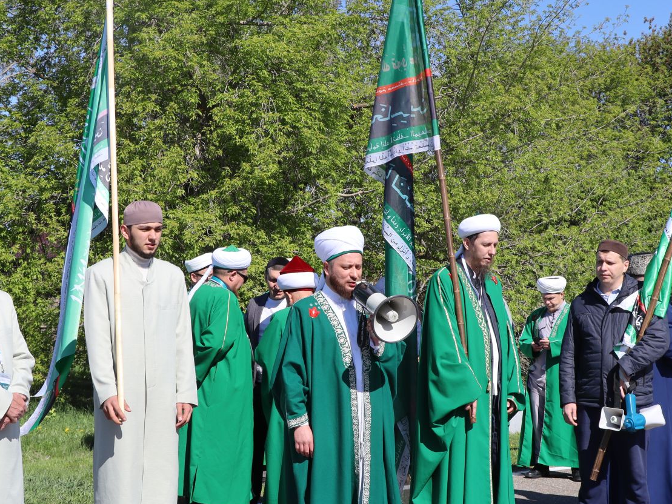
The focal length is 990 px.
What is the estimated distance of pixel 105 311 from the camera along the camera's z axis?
542 centimetres

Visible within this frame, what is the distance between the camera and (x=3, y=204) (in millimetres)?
13017

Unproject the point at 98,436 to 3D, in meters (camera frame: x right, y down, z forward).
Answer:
(-1.30, 1.01, 5.36)

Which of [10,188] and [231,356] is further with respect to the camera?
[10,188]

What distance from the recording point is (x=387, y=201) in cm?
581

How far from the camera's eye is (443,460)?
6.01 metres

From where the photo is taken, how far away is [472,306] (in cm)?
621

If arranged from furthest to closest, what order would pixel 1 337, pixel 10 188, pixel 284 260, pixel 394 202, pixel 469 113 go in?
pixel 469 113, pixel 10 188, pixel 284 260, pixel 394 202, pixel 1 337

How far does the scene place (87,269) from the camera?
5.61m

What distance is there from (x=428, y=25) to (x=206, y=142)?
4204 mm

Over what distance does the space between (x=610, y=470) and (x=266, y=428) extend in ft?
8.66

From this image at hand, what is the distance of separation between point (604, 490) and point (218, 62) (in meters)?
8.78

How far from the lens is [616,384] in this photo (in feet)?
20.6

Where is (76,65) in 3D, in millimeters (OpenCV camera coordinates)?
(-3661, -2632, 14143)

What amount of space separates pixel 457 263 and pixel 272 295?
2.52 metres

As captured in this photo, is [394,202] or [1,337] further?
[394,202]

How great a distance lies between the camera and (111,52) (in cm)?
538

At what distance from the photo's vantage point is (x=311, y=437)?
205 inches

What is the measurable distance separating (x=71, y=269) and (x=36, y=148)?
9219 millimetres

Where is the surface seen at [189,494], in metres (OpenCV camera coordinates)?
(-1.06, 1.75, 7.10)

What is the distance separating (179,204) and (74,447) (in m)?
3.68

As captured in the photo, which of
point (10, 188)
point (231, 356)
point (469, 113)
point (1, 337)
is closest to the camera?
point (1, 337)

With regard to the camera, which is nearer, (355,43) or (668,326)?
(668,326)
